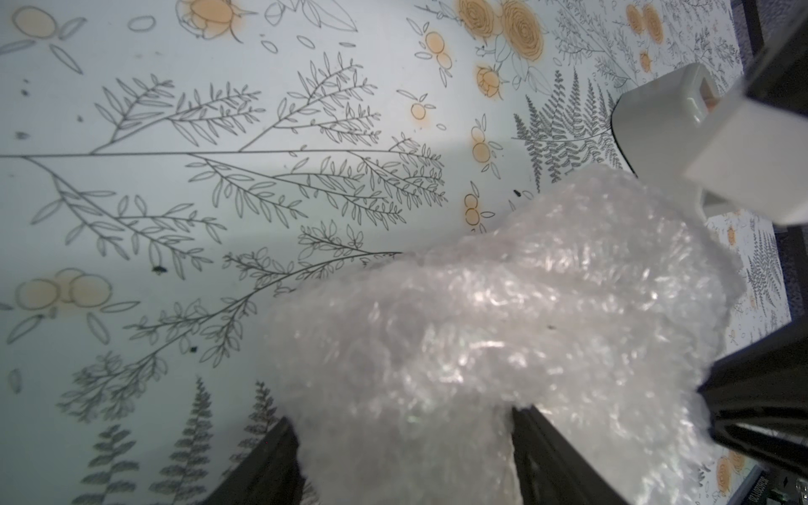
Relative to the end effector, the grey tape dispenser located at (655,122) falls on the right.
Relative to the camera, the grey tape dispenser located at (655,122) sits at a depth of 21 centimeters.
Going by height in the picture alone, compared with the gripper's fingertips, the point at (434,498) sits lower.
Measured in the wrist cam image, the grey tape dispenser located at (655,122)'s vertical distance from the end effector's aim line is 7 centimeters up.
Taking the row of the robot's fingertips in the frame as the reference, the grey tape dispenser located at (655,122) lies above it.
